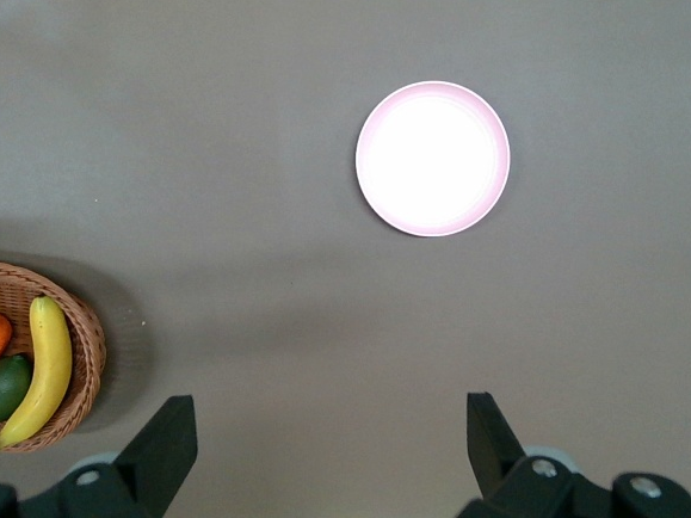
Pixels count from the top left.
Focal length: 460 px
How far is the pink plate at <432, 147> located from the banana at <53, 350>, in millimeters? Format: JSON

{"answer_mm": 554}

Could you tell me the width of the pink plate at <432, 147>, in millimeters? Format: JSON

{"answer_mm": 195}

